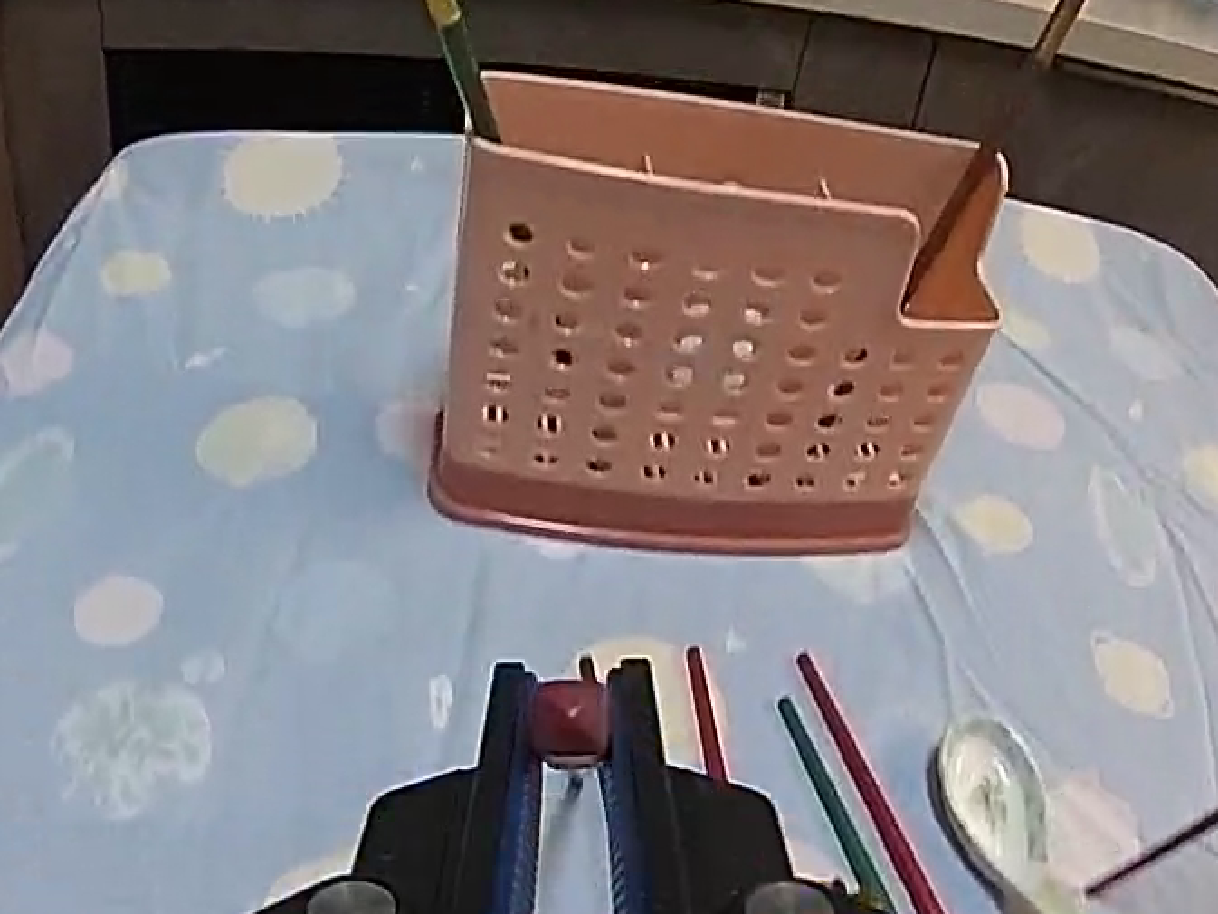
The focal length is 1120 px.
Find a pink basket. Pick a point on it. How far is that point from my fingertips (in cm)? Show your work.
Where the fingertips would meet: pixel (568, 694), depth ≈ 13.1 cm
Pink basket: pixel (683, 352), depth ≈ 35.4 cm
Ahead = object depth − fingertip depth = 35.4 − 13.1 = 22.3 cm
Right of the fingertips ≈ 3.6 cm
Down from the fingertips ≈ -5.1 cm
Distance = √(ahead² + right² + down²) = √(22.3² + 3.6² + (-5.1)²) = 23.2 cm
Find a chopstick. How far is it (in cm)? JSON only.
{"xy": [894, 842], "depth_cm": 31.3}
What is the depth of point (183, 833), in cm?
28.5
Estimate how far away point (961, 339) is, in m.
0.359
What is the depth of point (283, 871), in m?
0.282
